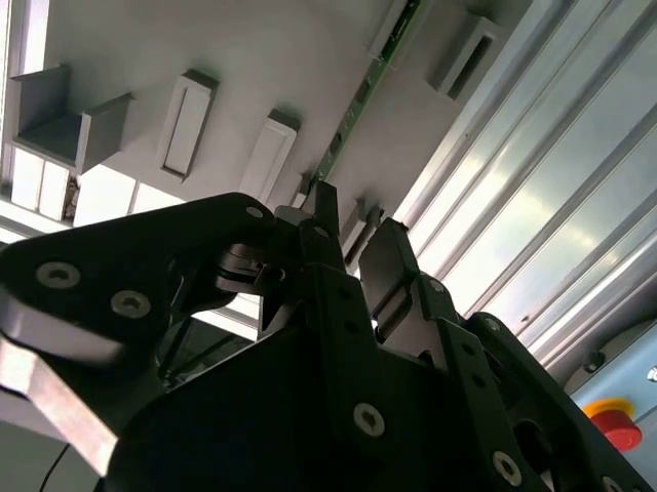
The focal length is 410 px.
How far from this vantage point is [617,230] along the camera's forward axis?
25.2 centimetres

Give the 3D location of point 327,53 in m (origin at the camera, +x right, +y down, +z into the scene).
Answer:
(0.000, -0.094, 0.200)

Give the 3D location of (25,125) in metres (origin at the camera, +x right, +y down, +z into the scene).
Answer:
(-0.147, -0.058, 0.195)

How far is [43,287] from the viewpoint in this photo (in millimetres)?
63

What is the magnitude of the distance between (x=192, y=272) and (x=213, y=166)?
0.155 m

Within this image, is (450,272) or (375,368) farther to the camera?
(450,272)

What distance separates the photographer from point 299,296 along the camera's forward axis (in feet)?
0.309

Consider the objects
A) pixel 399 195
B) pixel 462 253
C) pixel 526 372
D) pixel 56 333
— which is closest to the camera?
pixel 56 333

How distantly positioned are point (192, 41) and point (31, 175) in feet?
0.467

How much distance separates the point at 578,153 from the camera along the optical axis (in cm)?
22.8

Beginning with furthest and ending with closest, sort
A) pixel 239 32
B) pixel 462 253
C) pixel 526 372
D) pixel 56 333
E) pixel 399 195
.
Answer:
pixel 462 253 → pixel 399 195 → pixel 239 32 → pixel 526 372 → pixel 56 333

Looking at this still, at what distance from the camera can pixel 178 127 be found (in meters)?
0.215

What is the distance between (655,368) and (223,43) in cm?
32.2

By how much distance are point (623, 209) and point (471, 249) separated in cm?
9.2

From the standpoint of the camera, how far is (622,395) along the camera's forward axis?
0.884ft

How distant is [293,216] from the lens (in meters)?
0.125

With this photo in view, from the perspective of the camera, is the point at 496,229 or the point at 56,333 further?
the point at 496,229

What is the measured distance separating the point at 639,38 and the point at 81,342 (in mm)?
262

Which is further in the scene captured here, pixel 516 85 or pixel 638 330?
pixel 638 330

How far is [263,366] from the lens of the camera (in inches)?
2.84

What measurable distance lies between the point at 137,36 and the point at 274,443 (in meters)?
0.212

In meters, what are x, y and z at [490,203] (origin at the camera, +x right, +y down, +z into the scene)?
(0.099, -0.025, 0.247)

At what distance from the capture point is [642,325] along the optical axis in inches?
10.79
